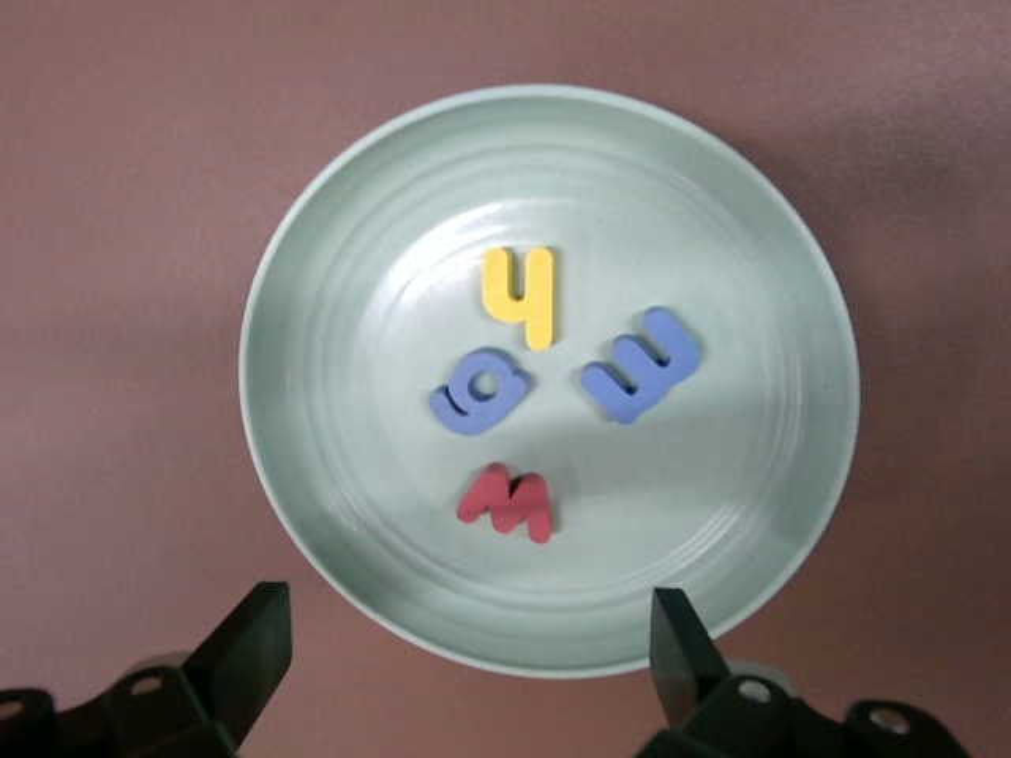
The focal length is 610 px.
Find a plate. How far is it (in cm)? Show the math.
Position in the image: (706, 496)
Edges: (271, 499), (825, 261)
Apparent span = sqrt((825 - 271)^2 + (499 - 261)^2) = 603 px
Physical span ≈ 19.6 cm
Depth = focal length * physical span / apparent span = 610 * 19.6 / 603 = 19.8 cm
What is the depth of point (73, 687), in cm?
30.3
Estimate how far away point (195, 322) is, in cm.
23.6
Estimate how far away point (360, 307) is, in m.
0.22
